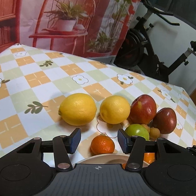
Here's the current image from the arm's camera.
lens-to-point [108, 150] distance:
0.17 m
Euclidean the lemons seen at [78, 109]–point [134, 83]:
0.26 m
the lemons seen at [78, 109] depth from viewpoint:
0.18 m
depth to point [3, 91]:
0.21 m
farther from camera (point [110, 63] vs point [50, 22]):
point [110, 63]
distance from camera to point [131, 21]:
1.11 m
